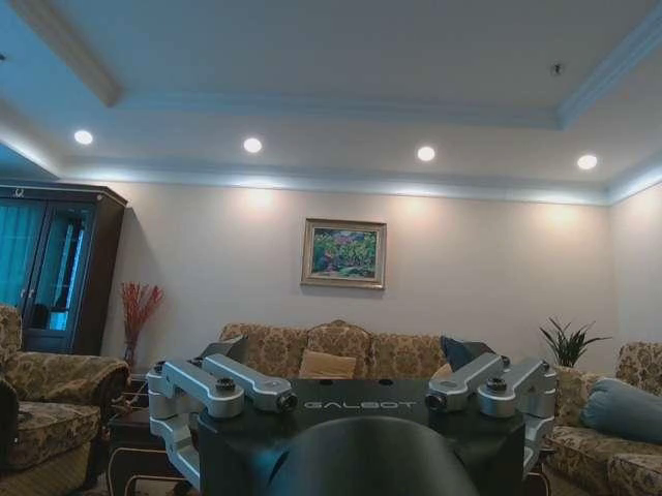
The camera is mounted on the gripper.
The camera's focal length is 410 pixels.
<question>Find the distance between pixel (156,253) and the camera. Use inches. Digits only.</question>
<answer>152.1</answer>
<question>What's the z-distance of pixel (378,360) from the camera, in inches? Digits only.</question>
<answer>131.7</answer>
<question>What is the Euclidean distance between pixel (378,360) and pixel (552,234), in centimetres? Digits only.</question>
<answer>216.0</answer>
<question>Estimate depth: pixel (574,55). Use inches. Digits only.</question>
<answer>96.9</answer>
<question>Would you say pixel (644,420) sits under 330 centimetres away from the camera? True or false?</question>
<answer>true</answer>
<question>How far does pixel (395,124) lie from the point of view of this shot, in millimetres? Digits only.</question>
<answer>3148</answer>
